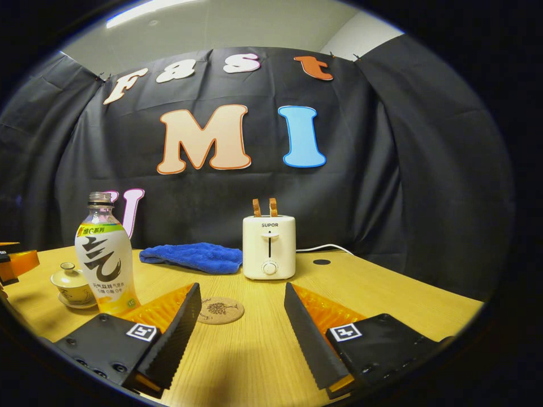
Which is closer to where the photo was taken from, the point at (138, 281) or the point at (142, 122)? the point at (138, 281)
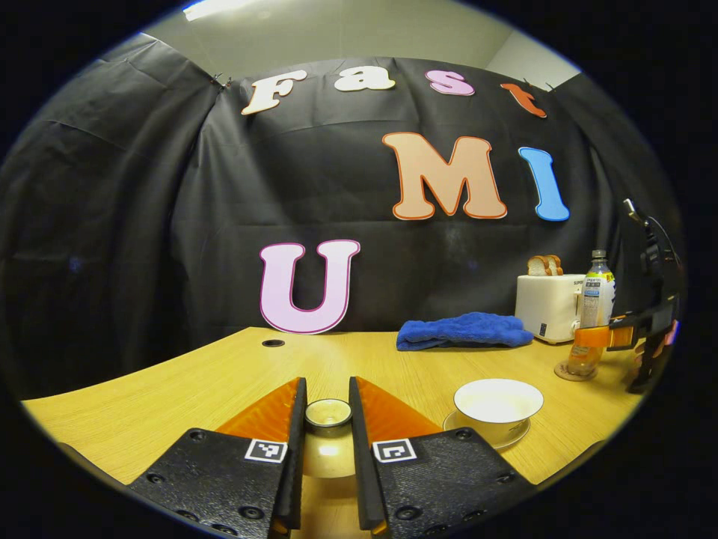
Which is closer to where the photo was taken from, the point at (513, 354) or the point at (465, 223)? the point at (513, 354)
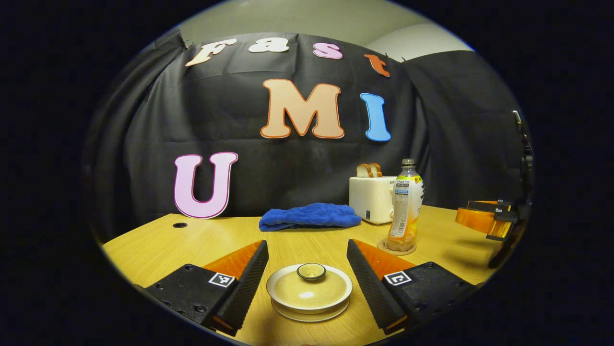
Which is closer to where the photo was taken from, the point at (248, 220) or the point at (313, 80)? the point at (248, 220)
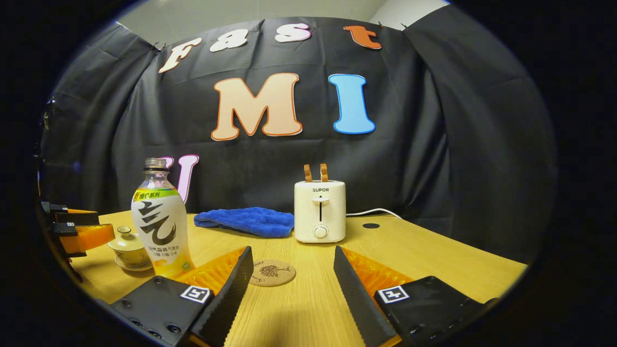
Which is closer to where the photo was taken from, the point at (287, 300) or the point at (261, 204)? the point at (287, 300)
